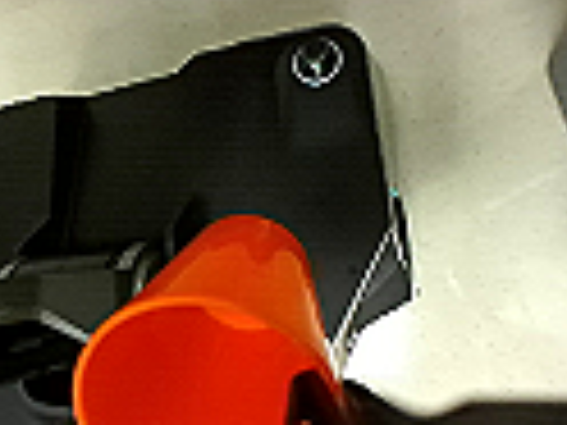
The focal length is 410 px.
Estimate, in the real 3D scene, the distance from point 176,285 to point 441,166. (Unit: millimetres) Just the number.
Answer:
646
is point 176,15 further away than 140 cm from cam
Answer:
no
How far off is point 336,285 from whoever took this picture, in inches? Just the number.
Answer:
16.3
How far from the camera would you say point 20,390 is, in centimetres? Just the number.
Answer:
46.7
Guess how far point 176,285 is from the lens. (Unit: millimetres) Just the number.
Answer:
127
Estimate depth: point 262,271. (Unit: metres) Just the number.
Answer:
0.150
